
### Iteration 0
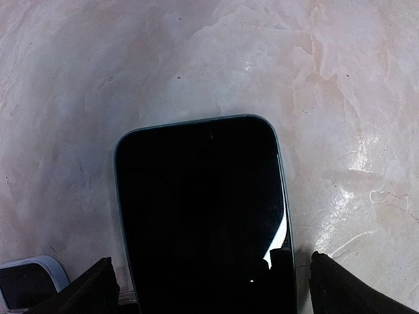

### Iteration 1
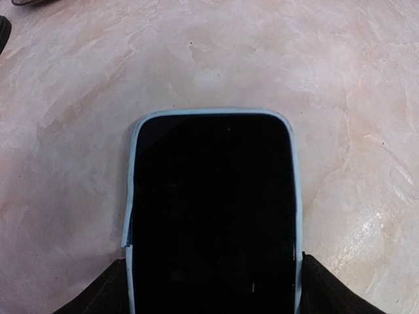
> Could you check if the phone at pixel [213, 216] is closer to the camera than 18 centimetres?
yes
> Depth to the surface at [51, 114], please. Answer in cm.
about 12.1 centimetres
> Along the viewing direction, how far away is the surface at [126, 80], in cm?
about 12.5 centimetres
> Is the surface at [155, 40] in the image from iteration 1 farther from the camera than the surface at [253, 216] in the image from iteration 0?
yes
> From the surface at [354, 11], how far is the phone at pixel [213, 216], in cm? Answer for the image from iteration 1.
about 19.8 centimetres
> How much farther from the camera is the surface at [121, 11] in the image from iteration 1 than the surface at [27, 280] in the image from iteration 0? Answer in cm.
4.6 centimetres
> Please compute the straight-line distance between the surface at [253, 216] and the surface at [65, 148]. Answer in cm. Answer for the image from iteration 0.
about 10.9 centimetres
